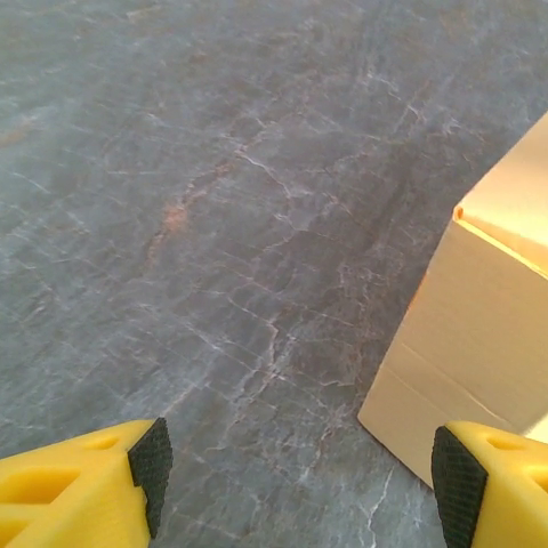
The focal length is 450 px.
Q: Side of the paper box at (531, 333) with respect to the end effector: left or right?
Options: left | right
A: right
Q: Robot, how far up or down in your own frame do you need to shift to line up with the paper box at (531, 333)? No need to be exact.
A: up 2 centimetres
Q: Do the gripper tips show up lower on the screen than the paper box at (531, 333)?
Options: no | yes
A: yes
